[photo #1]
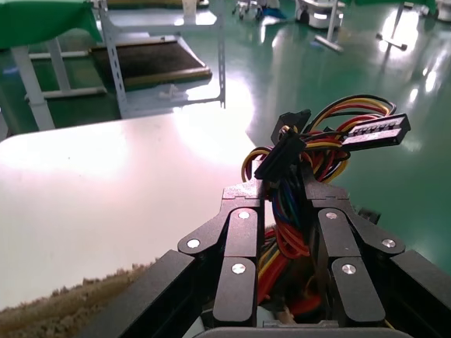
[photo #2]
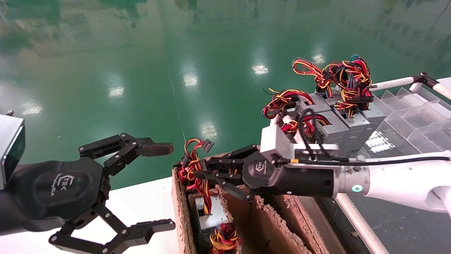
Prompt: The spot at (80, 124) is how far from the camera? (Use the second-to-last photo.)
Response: 7.0 ft

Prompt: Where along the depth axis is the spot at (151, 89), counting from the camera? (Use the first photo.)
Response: 5.5 ft

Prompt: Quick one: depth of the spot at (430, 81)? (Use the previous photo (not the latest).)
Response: 9.4 ft

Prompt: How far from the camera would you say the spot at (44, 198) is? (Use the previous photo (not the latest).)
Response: 2.3 ft

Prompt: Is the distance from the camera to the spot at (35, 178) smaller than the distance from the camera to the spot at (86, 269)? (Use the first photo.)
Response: No

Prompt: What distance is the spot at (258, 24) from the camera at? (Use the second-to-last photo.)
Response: 13.9 ft

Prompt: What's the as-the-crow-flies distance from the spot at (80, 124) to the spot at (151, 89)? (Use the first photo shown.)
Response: 2.3 ft

